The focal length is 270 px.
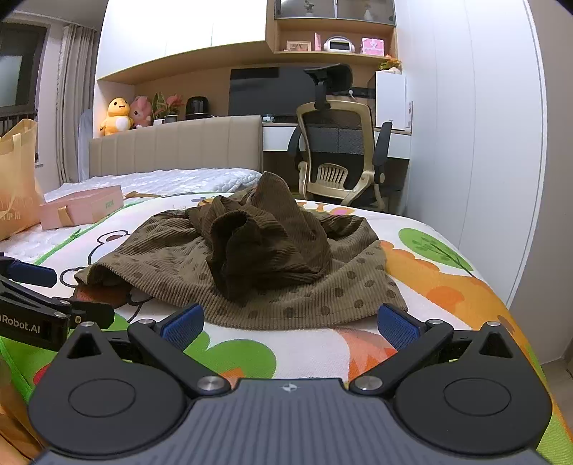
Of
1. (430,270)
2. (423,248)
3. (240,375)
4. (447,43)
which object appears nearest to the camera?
(240,375)

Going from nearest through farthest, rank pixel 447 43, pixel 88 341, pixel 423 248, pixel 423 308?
1. pixel 88 341
2. pixel 423 308
3. pixel 423 248
4. pixel 447 43

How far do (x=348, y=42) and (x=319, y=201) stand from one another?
136.0cm

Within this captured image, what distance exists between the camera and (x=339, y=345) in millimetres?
195

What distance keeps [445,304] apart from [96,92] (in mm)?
2568

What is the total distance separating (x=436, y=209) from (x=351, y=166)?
0.489 m

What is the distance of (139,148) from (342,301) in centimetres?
188.7

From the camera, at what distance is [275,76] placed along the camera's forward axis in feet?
5.559

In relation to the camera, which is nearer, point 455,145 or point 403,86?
point 455,145

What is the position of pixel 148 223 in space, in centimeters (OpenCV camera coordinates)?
(-23.8, -3.6, 40.3)

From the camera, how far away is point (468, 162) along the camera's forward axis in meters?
0.800

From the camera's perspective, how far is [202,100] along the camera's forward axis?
1851 mm

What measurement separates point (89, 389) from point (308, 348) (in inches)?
6.65

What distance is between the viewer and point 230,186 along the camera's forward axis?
103.8 cm

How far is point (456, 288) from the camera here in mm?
258

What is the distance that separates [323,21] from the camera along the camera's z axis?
1.461 meters

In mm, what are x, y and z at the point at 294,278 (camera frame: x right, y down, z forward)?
(3, 32, 251)

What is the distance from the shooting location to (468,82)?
0.699 metres

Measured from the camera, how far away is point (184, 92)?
6.156ft

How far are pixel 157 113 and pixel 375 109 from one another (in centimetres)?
159.1

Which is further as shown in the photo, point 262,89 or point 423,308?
point 262,89

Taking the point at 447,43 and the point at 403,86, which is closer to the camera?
the point at 447,43

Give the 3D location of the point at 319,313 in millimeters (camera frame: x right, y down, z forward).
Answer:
(24, 59, 222)
